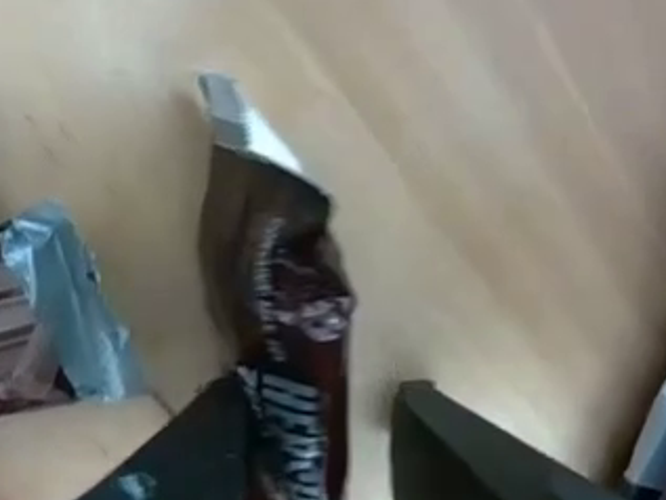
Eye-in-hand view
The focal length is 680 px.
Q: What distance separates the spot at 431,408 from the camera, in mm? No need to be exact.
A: 92 millimeters
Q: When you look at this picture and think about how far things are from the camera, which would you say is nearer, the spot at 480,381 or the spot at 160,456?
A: the spot at 160,456
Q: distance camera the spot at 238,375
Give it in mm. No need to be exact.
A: 102 millimeters
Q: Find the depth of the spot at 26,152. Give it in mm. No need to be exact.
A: 92 millimeters
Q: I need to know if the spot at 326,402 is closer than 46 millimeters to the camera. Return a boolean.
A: false
